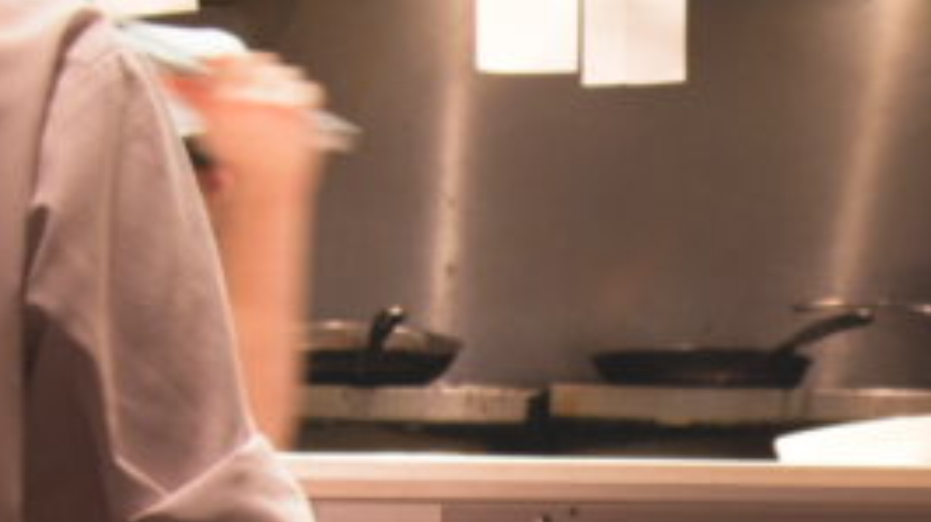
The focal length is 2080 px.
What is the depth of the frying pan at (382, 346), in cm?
341.2
